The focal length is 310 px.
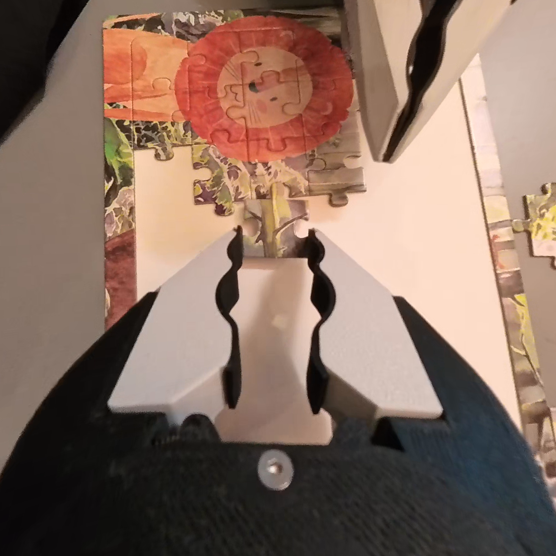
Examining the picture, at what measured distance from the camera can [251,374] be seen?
158 mm

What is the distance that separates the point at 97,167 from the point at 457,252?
0.20 m

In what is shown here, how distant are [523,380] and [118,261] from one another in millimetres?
217

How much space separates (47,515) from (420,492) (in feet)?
0.19

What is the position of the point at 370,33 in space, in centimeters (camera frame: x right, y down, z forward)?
(3.3, -8.7, 10.3)

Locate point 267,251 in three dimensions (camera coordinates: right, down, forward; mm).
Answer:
(-5, -14, 153)

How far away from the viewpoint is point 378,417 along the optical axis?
0.07 metres

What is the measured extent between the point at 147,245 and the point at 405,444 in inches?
5.80

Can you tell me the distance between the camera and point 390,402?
66mm

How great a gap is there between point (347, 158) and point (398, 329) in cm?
11.8

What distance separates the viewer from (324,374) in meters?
0.07

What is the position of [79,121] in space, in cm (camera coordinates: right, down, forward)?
(-11.3, -9.0, 16.7)

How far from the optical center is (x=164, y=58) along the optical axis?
0.558 ft

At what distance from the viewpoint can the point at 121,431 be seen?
2.40 inches

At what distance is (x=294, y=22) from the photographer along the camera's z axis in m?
0.17

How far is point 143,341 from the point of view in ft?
0.26

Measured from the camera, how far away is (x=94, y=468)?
0.182 ft
